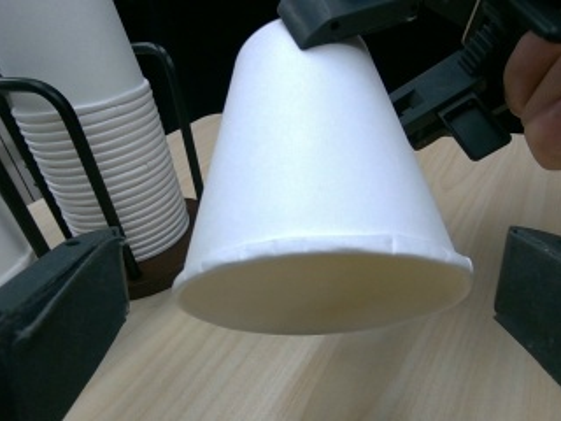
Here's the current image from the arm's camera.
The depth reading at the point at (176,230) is 25.1 cm.
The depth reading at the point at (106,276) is 8.9 cm.
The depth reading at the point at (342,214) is 7.0 cm.
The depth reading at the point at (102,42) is 19.0 cm.
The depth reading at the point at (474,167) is 31.3 cm.
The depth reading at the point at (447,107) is 16.9 cm.
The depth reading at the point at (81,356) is 7.9 cm.
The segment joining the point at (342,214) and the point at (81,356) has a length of 6.2 cm.
